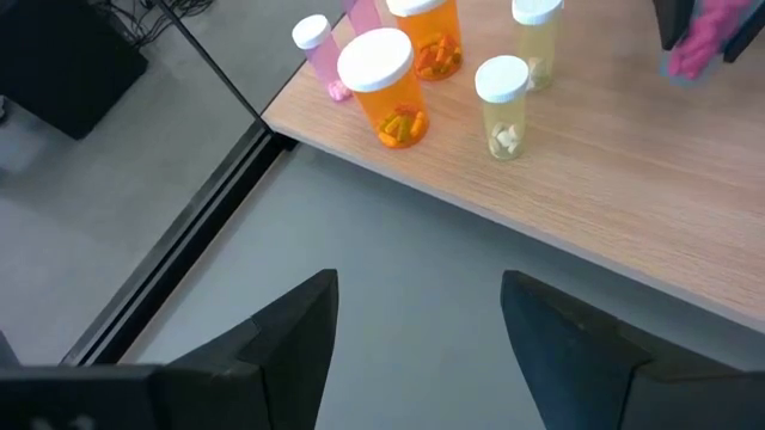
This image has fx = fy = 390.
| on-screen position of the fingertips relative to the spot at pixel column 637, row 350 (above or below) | Above. |
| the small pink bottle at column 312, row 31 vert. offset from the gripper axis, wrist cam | Up 85 millimeters. |
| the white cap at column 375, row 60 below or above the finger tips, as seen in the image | Above. |
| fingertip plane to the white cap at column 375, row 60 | 142 millimeters. |
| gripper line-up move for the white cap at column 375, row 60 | Left 16 millimeters, up 65 millimeters. |
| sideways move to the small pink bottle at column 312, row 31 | Left 60 millimeters. |
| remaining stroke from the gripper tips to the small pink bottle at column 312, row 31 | 192 millimeters. |
